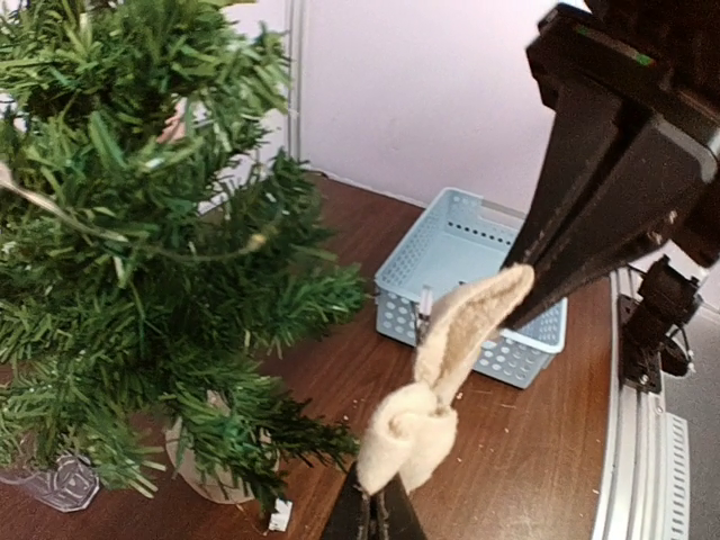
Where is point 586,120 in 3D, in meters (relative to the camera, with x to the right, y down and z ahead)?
(0.062, -0.046, 0.090)

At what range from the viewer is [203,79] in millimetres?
92

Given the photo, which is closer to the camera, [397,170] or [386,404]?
[386,404]

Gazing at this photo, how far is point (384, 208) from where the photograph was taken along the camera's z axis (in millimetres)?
695

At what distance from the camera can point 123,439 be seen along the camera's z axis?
10.6 cm

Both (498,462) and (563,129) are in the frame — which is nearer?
(563,129)

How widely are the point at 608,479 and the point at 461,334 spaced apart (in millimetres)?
360

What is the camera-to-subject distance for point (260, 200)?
0.557ft

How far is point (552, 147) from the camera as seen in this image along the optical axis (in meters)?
0.098

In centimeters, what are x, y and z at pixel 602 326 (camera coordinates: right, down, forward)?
(34.8, 6.8, 49.1)

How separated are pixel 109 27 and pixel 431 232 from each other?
519 mm

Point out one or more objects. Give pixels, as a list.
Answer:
- limp fabric bow (433, 383)

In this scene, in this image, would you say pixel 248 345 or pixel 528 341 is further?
pixel 528 341

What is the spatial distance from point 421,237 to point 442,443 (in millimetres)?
456

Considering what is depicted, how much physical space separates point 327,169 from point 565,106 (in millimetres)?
796

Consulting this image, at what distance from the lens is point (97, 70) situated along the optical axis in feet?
0.296

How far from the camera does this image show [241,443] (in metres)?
0.127

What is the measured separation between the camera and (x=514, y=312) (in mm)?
111
